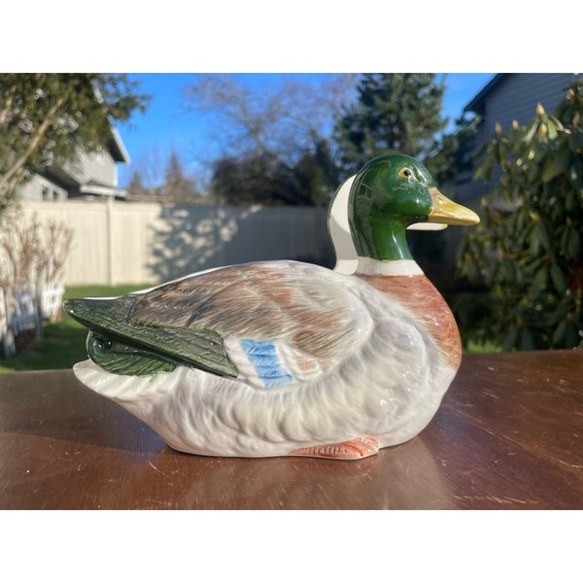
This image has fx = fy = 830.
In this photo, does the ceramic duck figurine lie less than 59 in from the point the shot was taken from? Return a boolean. true
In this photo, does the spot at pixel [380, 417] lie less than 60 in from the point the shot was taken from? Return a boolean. true
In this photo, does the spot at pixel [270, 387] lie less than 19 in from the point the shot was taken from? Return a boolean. false
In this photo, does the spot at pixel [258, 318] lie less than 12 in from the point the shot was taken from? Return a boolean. false
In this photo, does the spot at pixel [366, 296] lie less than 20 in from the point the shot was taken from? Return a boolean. false
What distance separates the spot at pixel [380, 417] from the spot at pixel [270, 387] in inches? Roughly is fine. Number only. 4
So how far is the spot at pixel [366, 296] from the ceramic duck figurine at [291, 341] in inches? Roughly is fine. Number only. 3
